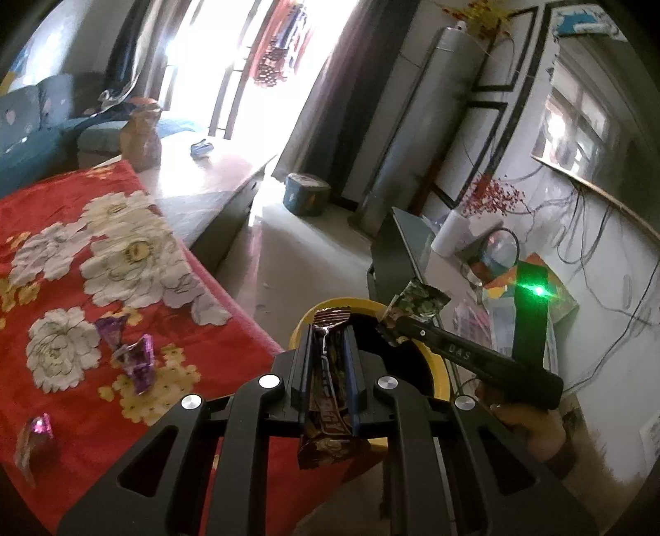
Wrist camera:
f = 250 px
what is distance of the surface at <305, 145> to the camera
5.9 feet
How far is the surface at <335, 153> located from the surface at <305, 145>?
0.8 feet
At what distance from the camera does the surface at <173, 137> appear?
3.8 feet
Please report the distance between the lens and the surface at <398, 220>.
3.8 feet
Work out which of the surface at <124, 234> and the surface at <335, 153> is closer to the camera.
the surface at <124, 234>
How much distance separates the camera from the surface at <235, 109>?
6.2 feet
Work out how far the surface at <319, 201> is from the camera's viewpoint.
5.9 feet
